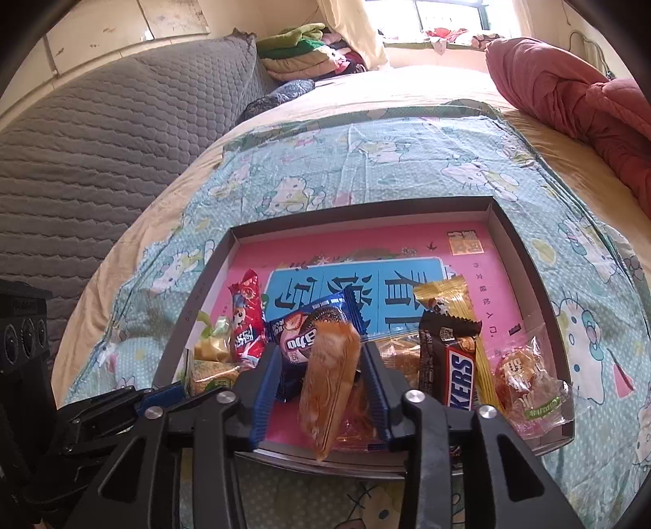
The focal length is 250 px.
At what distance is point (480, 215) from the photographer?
21.3 centimetres

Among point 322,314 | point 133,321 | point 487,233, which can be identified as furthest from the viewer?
point 133,321

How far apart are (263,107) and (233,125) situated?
0.513 ft

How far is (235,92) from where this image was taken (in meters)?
0.891

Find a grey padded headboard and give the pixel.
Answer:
(101,142)

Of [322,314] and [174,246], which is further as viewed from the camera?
[174,246]

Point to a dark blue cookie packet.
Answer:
(309, 326)

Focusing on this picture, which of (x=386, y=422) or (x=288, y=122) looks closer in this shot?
(x=386, y=422)

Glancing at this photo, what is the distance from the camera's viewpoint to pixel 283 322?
177 mm

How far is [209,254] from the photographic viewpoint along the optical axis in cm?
31.5

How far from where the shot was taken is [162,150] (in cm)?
59.7

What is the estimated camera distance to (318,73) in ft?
3.985

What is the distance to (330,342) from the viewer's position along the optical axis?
138 millimetres

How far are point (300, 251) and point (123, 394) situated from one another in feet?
0.706

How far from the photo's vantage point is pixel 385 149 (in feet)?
1.203

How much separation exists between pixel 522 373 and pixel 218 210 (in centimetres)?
44.6

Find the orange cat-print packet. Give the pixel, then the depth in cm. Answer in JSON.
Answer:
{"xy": [329, 378], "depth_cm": 13.0}

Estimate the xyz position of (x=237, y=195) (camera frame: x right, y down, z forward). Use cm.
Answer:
(-14.8, -15.7, 40.1)

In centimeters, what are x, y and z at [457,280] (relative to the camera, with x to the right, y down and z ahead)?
(9.6, -0.3, 15.9)

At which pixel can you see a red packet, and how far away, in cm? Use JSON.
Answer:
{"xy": [246, 321], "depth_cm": 18.9}

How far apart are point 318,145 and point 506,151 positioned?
35.5cm

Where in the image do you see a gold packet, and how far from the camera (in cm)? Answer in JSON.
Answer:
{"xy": [443, 295], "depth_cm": 15.0}
